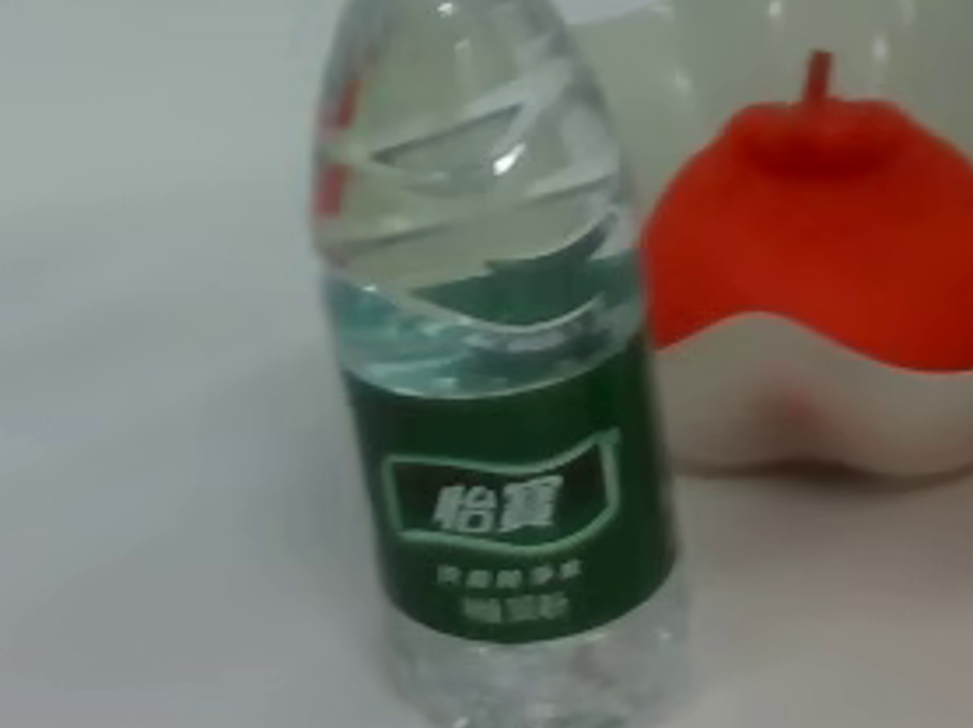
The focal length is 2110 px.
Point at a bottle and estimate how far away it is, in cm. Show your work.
Pixel: (470, 190)
Endpoints: (327, 306), (634, 252)
Apparent size = √((634 − 327)² + (306 − 252)²) = 312 px
Physical size ≈ 5.6 cm
Distance = focal length × physical size ÷ apparent size = 2110 × 5.6 ÷ 312 = 37.9 cm
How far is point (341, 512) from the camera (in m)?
0.50
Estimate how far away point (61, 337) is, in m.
0.62
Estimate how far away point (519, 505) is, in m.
0.38
